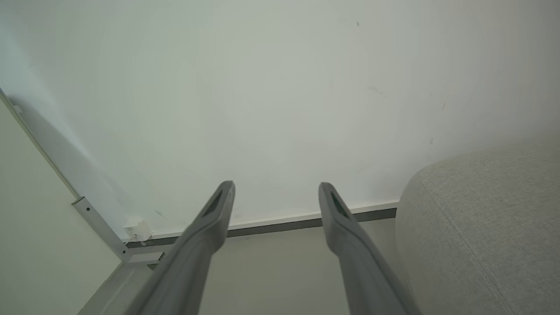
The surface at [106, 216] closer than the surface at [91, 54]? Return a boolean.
False
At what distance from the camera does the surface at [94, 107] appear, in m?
0.707m
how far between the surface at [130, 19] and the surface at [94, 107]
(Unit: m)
0.333m
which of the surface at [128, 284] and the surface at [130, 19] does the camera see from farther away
The surface at [128, 284]
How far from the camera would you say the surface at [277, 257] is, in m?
0.753m
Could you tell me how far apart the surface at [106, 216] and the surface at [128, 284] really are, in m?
0.346m
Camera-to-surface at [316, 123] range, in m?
0.615m
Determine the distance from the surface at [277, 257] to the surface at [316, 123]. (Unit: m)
0.475m
